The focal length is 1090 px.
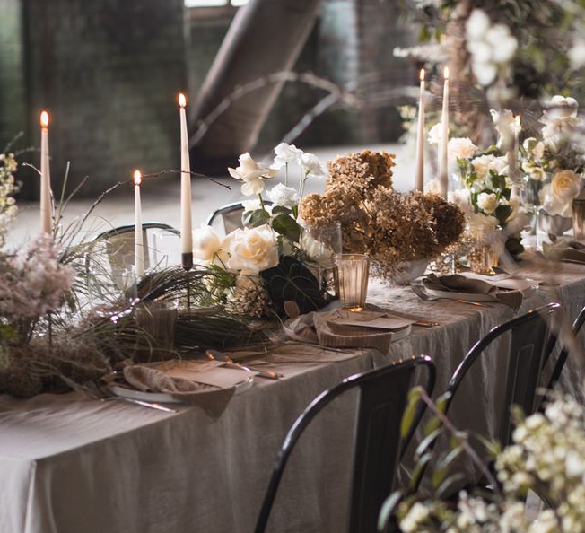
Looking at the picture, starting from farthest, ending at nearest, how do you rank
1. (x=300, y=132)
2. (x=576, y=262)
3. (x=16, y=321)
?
(x=576, y=262) → (x=16, y=321) → (x=300, y=132)

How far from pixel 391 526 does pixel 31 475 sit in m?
0.79

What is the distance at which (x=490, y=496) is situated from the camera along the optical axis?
1.15 m

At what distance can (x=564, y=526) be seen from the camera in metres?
0.93

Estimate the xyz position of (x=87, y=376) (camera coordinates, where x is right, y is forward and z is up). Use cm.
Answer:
(-39, 209, -21)

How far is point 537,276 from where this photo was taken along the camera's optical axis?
3195 mm

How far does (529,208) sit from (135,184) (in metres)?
1.98

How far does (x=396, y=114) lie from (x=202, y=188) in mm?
3882

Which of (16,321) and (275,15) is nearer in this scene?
(16,321)

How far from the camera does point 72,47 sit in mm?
9339

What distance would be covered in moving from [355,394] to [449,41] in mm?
3711

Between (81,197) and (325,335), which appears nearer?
(325,335)

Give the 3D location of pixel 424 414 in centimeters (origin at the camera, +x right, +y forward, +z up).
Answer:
(29, 237, -32)

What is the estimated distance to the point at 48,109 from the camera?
9.22 meters

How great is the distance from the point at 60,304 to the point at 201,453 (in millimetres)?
397

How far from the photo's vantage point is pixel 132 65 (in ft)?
32.7

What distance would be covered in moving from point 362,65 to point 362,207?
1103cm

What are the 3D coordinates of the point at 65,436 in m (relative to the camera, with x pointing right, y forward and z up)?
(-0.38, 1.81, -0.28)

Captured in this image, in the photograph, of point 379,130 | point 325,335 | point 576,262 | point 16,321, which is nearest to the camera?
point 16,321

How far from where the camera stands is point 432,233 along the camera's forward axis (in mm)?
2919

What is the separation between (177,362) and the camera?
7.15 ft

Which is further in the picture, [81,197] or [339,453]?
[81,197]

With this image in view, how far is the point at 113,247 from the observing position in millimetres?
2387
